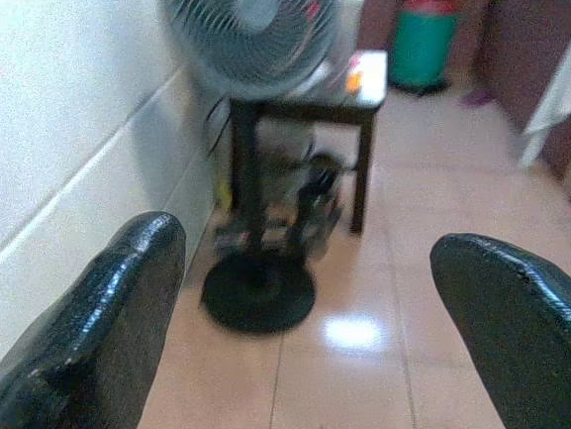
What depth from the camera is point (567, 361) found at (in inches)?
2.39

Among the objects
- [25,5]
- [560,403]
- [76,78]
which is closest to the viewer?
[560,403]

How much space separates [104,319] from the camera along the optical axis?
61 mm

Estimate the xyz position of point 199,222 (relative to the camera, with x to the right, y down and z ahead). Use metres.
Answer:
(-0.228, 0.021, 1.070)

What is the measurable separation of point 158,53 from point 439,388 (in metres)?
0.869

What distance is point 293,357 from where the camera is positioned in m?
0.876

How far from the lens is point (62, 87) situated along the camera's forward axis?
19.62 inches

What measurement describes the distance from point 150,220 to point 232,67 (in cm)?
52.1

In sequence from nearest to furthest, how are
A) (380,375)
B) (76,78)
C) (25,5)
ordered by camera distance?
(25,5) < (76,78) < (380,375)

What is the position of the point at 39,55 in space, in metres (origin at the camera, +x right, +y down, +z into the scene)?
(-0.280, -0.180, 0.456)

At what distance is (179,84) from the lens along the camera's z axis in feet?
2.799

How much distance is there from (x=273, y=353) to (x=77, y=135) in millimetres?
593

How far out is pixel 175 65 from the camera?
82.2 centimetres

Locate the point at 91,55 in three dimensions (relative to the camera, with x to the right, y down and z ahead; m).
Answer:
(-0.267, -0.218, 0.553)

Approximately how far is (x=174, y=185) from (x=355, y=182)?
1.530 ft

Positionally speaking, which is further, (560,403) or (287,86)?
(287,86)

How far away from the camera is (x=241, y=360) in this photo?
34.26 inches

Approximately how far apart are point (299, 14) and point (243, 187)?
36.5 cm

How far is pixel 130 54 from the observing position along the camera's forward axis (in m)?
0.650

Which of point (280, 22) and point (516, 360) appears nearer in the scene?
point (516, 360)

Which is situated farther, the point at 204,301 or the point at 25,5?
the point at 204,301

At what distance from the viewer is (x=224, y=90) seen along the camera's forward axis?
0.581 metres
